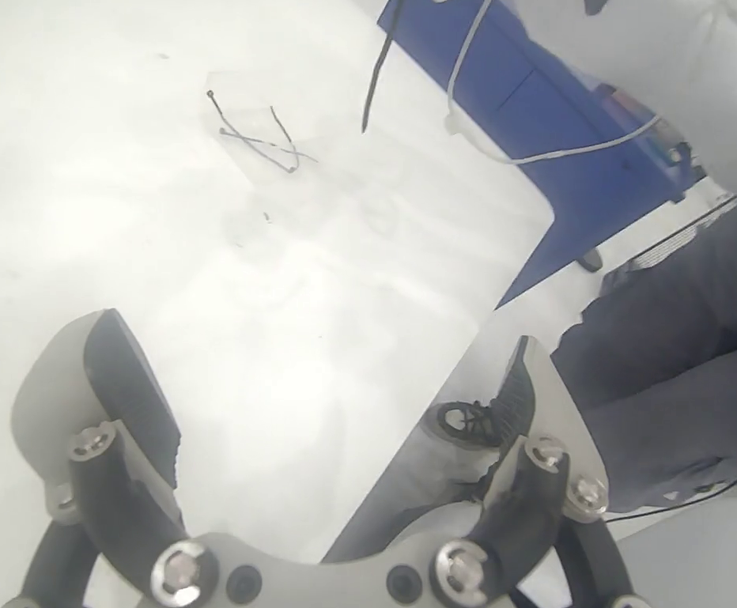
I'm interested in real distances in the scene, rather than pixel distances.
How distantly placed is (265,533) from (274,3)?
0.657 m

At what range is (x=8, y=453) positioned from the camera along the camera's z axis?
6.22 inches

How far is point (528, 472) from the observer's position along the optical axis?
8.0 centimetres

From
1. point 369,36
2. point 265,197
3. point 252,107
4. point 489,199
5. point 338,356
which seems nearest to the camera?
point 338,356

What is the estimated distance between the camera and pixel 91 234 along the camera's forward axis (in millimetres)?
235

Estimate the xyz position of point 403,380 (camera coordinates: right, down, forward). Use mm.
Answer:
(29, 63, 315)

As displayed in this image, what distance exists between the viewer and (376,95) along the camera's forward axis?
552 mm

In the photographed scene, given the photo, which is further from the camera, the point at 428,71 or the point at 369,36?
the point at 428,71

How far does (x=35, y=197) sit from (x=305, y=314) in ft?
0.660

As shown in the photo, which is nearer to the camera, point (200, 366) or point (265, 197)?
point (200, 366)

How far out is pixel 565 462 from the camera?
8.2 cm

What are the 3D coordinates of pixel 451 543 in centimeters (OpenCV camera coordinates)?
(1.4, 4.0, 6.1)

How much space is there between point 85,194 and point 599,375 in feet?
3.105

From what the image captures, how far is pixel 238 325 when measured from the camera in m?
0.261

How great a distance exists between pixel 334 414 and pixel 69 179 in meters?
0.252

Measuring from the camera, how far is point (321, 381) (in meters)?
0.274

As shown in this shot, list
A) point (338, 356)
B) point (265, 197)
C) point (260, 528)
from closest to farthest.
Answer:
point (260, 528), point (338, 356), point (265, 197)

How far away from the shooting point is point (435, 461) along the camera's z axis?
1252 millimetres

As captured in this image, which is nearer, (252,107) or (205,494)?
(205,494)

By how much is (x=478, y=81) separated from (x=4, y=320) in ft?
2.547

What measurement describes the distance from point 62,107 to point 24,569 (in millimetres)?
315

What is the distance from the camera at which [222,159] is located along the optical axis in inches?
13.10

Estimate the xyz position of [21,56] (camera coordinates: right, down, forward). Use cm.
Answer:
(-28.0, -20.3, 27.1)
